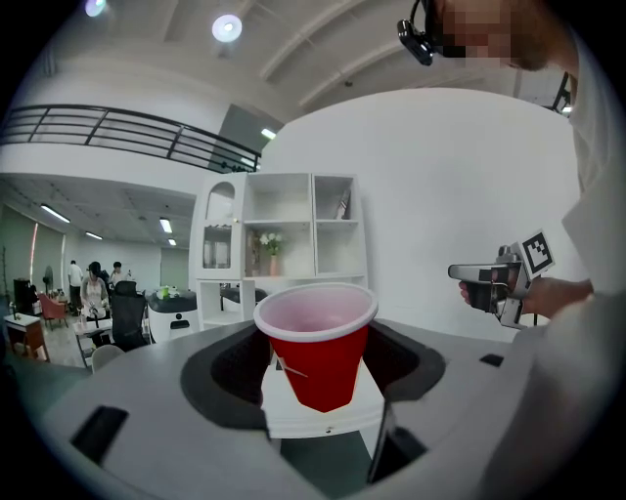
> What is the depth value of the point at [207, 272] in centimetres? Reply in plain English.
By my estimate, the point at [207, 272] is 73.0cm from the camera.
> Depth of the red cup located at [319, 347] from the viewer in centimetres? Reply in plain English.
The distance from the camera to the red cup located at [319, 347] is 7.3cm.
> 40cm — is the point at [254, 200] closer than that to the camera?
No
